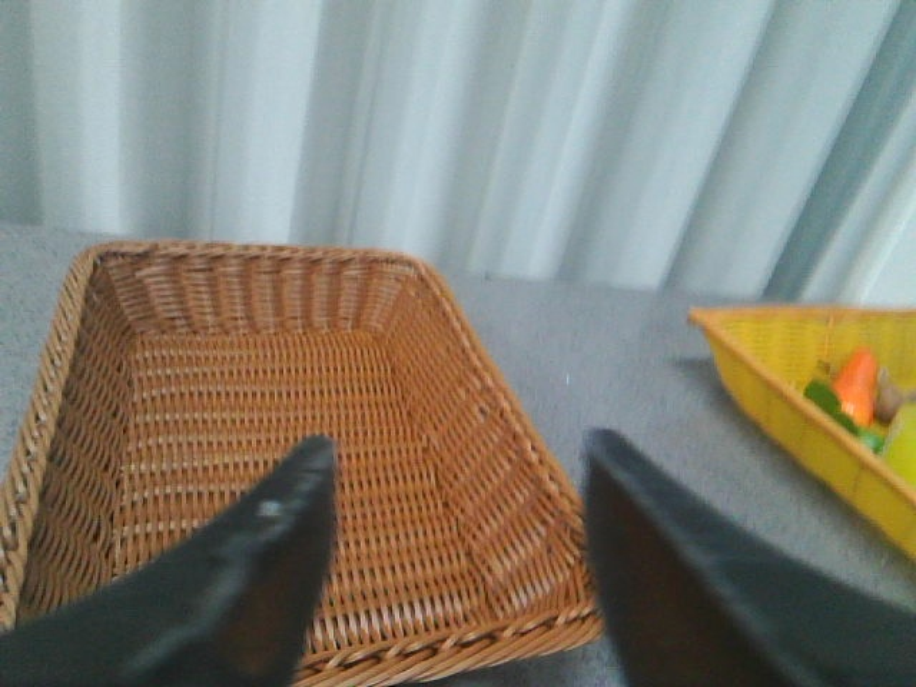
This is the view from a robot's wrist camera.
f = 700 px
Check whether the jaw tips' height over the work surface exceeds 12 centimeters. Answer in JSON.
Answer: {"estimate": true}
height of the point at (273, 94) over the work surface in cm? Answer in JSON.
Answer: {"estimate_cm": 12.7}
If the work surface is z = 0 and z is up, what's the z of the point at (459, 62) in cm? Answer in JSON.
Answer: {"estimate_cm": 18.4}
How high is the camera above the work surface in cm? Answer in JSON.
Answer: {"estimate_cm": 28.1}
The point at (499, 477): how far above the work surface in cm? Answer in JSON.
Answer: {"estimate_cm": 4.1}
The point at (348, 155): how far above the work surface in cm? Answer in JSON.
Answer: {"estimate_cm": 8.4}
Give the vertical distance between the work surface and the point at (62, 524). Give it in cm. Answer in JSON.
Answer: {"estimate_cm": 3.8}
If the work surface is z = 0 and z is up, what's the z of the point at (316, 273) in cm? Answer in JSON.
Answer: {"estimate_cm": 5.0}
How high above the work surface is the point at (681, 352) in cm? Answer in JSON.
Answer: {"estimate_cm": 0.0}
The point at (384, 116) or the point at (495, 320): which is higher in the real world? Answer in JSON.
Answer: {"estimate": "point at (384, 116)"}
